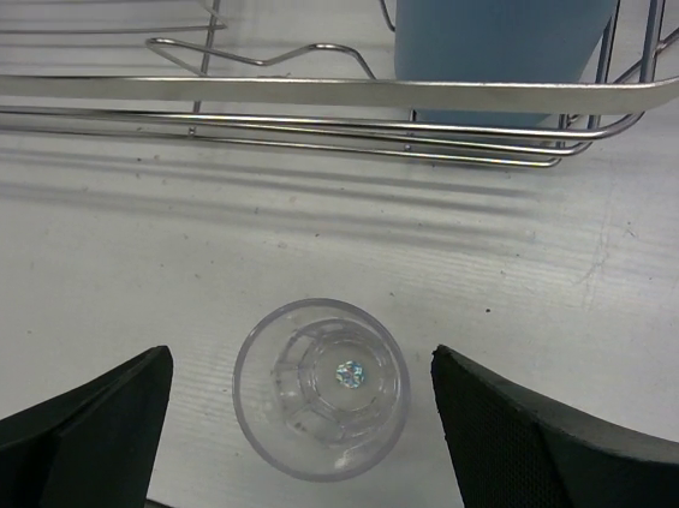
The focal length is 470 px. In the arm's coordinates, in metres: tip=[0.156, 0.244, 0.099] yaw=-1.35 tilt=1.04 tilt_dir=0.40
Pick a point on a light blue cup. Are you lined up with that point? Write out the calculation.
Light blue cup: at (456, 41)
Going straight down, the gripper lands at: (352, 354)
Error right in the picture ≈ 0.051 m
Error up in the picture ≈ 0.101 m
Picture right, in the arm's axes = (cos(yaw), sin(yaw)) = (cos(-1.35), sin(-1.35)) = (0.219, -0.976)
Picture up, in the arm's axes = (-sin(yaw), cos(yaw)) = (0.976, 0.219)
Move = error right * picture right + error up * picture up = 0.051 * (0.219, -0.976) + 0.101 * (0.976, 0.219) = (0.110, -0.028) m
Goal = tip + move = (0.156, 0.244) + (0.110, -0.028) = (0.266, 0.216) m
Distance to move = sqrt(0.110^2 + (-0.028)^2) = 0.114 m
Lined up (within 0.02 m)? 0.114 >= 0.02, so no
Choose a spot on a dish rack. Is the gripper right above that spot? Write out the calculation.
Dish rack: at (581, 105)
Going straight down, the gripper lands at: (352, 354)
Error right in the picture ≈ 0.081 m
Error up in the picture ≈ 0.063 m
Picture right, in the arm's axes = (cos(yaw), sin(yaw)) = (cos(-1.35), sin(-1.35)) = (0.219, -0.976)
Picture up, in the arm's axes = (-sin(yaw), cos(yaw)) = (0.976, 0.219)
Move = error right * picture right + error up * picture up = 0.081 * (0.219, -0.976) + 0.063 * (0.976, 0.219) = (0.079, -0.065) m
Goal = tip + move = (0.156, 0.244) + (0.079, -0.065) = (0.235, 0.179) m
Distance to move = sqrt(0.079^2 + (-0.065)^2) = 0.102 m
Lined up (within 0.02 m)? 0.102 >= 0.02, so no
